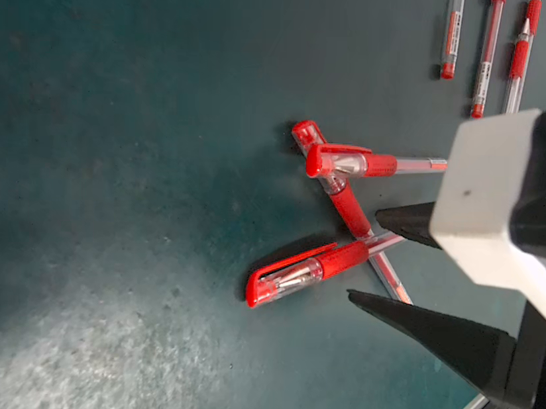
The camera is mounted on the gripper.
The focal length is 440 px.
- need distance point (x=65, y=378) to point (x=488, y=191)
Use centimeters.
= 12.9
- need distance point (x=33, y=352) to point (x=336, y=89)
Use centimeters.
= 15.4
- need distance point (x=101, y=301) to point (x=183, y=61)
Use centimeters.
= 7.8
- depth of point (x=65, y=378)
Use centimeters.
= 13.9
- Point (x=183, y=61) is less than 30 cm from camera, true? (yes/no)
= Yes.
